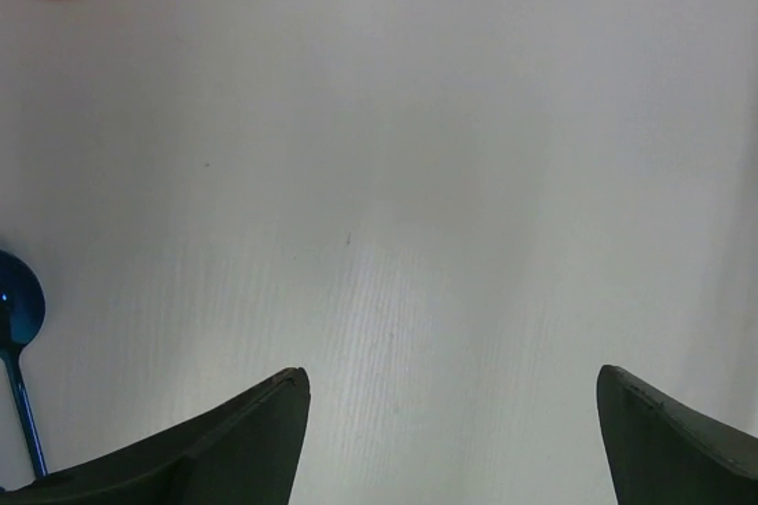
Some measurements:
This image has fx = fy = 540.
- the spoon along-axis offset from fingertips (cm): 7.4
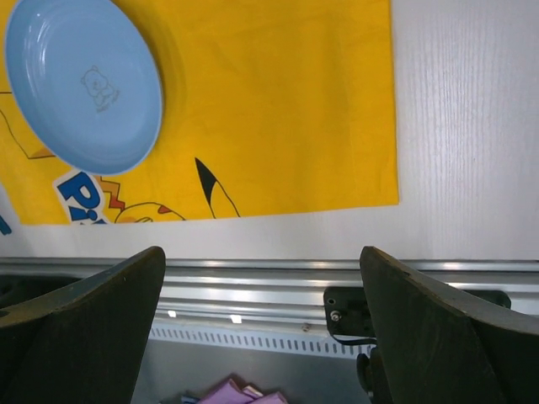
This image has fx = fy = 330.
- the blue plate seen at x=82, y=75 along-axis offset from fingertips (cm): 27.3
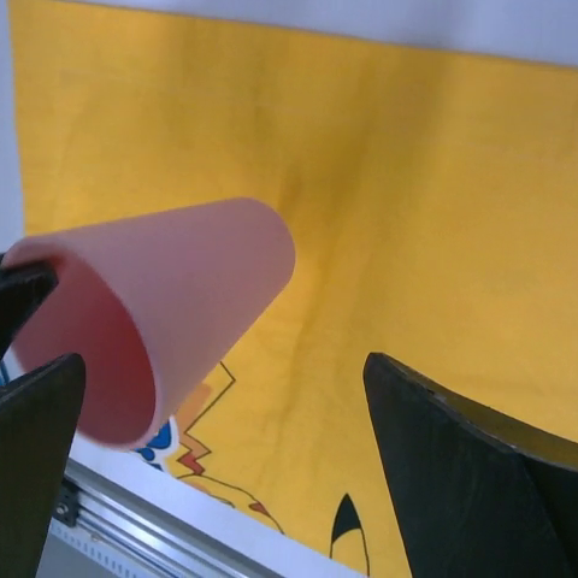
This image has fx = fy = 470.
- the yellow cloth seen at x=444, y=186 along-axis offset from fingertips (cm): 13.0
